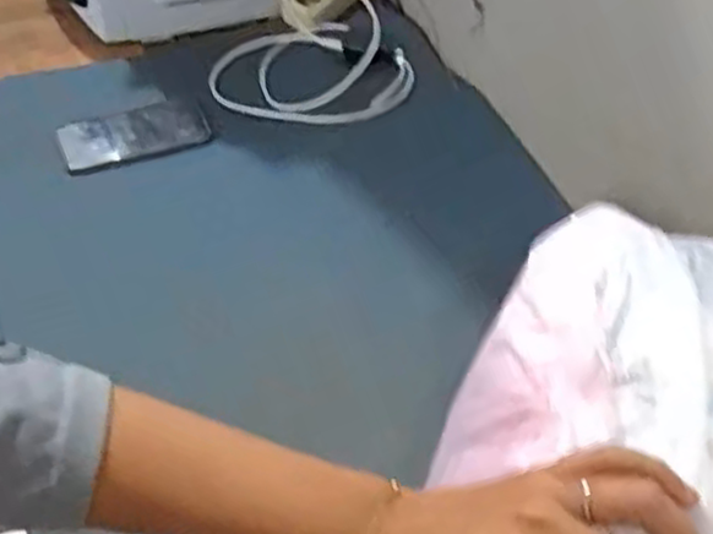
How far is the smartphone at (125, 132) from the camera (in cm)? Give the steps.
Opposite edges: (60, 156), (205, 118)
Actual span parallel to the image plane ≈ 17.3 cm
Apparent span = √((205 - 60)² + (156 - 118)²) = 150 px
Focal length ≈ 880 px
Depth = focal length × actual span / apparent span = 880 × 17.3 / 150 = 101.5 cm
